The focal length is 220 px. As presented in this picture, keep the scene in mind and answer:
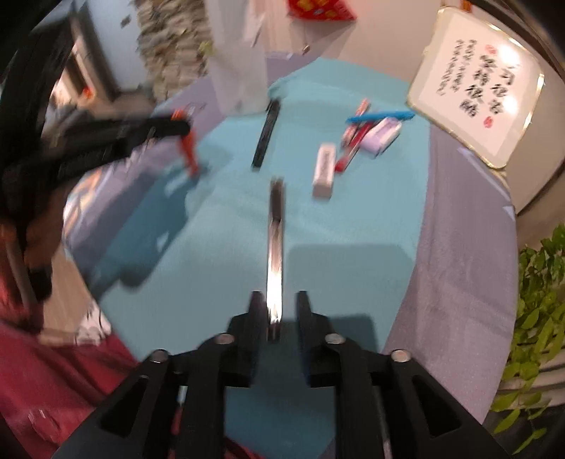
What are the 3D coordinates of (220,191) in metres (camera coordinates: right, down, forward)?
(-0.055, -0.045, 0.188)

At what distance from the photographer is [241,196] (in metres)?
0.183

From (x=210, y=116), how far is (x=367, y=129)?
206mm

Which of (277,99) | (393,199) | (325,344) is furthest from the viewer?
(277,99)

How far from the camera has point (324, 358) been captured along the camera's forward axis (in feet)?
0.237

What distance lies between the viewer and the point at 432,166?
19.2 centimetres

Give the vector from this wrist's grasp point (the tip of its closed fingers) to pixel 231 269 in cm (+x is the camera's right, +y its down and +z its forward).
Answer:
(-3.7, -1.6, 2.5)

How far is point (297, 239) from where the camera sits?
16.2 centimetres

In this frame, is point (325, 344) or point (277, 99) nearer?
point (325, 344)

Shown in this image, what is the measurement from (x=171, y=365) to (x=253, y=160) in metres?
0.184

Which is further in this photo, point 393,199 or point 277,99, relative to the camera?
point 277,99

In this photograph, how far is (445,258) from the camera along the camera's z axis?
14.5 centimetres

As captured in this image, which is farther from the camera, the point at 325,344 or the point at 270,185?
the point at 270,185

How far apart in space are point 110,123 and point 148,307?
5.95 inches

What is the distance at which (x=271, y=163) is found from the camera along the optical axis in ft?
0.655

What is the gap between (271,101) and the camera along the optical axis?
257 mm

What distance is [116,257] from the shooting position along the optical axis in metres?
0.164

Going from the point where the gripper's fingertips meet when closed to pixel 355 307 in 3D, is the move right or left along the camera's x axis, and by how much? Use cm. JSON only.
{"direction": "right", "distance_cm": 4.9}

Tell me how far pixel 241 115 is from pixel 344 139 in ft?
0.430

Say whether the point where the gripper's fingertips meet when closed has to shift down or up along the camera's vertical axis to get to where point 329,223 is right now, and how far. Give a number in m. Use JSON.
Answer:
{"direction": "up", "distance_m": 0.050}

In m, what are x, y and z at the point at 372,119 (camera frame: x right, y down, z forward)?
(0.107, -0.142, 0.210)

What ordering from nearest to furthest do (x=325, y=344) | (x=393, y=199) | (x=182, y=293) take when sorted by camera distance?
(x=325, y=344) < (x=182, y=293) < (x=393, y=199)

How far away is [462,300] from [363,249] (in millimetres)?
101

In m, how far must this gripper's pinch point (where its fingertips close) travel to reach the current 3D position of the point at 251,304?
0.028

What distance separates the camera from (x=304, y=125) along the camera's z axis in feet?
0.746

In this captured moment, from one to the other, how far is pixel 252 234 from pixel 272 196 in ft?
0.116

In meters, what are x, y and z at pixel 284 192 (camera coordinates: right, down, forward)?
(0.003, -0.042, 0.182)
